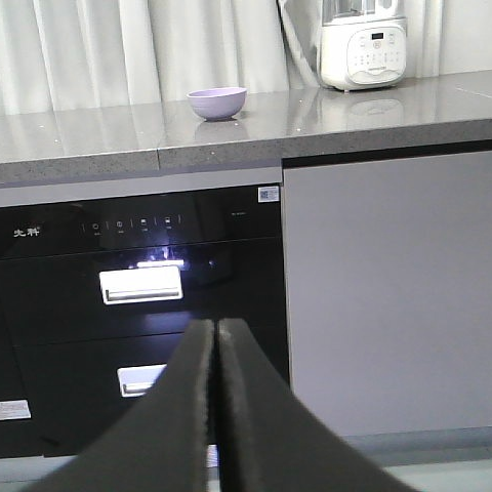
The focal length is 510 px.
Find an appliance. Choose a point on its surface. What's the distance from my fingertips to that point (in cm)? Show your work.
Where the fingertips would meet: at (218, 357), depth ≈ 12.0 cm
Appliance: at (362, 51), depth ≈ 126.6 cm
Ahead = object depth - fingertip depth = 126.6 - 12.0 = 114.6 cm
Right of the fingertips ≈ 35.5 cm
Down from the fingertips ≈ -46.9 cm
Total distance = √(ahead² + right² + down²) = √(114.6² + 35.5² + (-46.9)²) = 128.8 cm
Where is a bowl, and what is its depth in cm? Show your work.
Location: (218, 103)
Edge pixels: (191, 106), (243, 101)
Size in the image = √((243 - 191)² + (106 - 101)²) = 52 px
Physical size ≈ 11.4 cm
Distance from the camera = focal length · physical size / size in the image = 510 · 11.4 / 52 = 111.8 cm
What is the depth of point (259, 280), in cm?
104.8
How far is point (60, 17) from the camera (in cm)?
144.9
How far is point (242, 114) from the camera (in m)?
1.175
